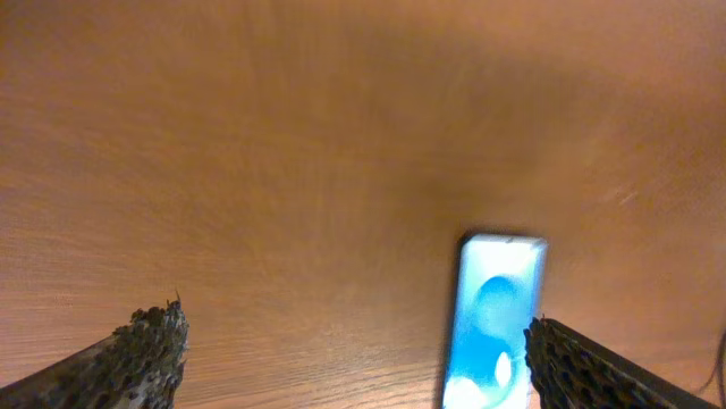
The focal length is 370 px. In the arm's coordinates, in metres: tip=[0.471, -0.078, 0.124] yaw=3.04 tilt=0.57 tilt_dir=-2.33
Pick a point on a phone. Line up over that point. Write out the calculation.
Phone: at (500, 263)
Where the gripper would land: (280, 258)
Error right in the picture ≈ 0.160 m
Error up in the picture ≈ -0.011 m
Picture right, in the arm's axes = (cos(yaw), sin(yaw)) = (cos(3.04), sin(3.04)) = (-0.995, 0.101)
Picture up, in the arm's axes = (-sin(yaw), cos(yaw)) = (-0.101, -0.995)
Move = error right × picture right + error up × picture up = 0.160 × (-0.995, 0.101) + (-0.011) × (-0.101, -0.995) = (-0.158, 0.027) m
Goal = tip + move = (0.471, -0.078) + (-0.158, 0.027) = (0.313, -0.051) m
Length of the move = √((-0.158)² + 0.027²) = 0.160 m
Lined up before the move (within 0.02 m)? 0.160 ≥ 0.02, so no
